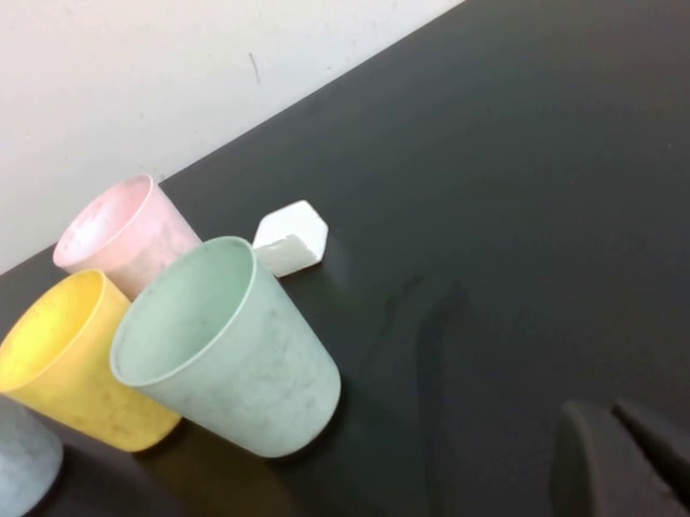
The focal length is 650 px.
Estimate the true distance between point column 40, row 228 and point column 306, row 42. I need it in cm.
Best guess: 33.3 cm.
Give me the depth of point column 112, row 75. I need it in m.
0.555 m or so.
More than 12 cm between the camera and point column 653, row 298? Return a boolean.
True
